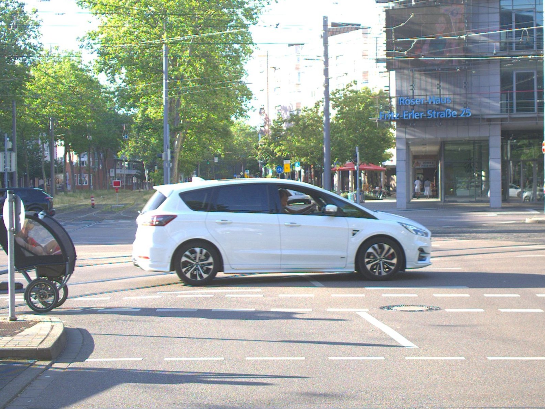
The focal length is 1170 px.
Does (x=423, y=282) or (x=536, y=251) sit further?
(x=536, y=251)

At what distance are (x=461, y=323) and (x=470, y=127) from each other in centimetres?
5133

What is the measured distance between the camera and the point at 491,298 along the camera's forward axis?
15686 mm

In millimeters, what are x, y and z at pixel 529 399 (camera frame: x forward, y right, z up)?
(8462, 1864, -1404)

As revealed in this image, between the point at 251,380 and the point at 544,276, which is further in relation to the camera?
the point at 544,276

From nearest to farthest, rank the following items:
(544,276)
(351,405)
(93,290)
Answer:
1. (351,405)
2. (93,290)
3. (544,276)

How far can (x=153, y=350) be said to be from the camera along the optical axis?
35.6 feet

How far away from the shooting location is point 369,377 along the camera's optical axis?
31.4 feet

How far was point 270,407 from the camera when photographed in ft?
26.8

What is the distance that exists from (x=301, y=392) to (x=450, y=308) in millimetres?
6314

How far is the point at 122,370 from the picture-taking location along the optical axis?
9.74 m

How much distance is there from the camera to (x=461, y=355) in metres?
10.6

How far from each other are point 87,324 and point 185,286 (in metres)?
5.16

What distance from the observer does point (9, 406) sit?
8.14m

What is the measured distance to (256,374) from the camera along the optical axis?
9.48 metres

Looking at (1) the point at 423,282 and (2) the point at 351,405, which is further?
(1) the point at 423,282

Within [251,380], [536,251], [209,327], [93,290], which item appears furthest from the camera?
[536,251]

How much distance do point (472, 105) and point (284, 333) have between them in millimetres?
52736

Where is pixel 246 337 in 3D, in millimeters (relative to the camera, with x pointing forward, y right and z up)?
(11767, -264, -1332)

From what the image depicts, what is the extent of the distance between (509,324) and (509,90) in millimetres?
50927

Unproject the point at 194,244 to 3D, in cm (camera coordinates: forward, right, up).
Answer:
(1789, -120, -62)

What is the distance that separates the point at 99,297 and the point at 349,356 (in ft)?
21.9

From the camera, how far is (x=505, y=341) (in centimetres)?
1160
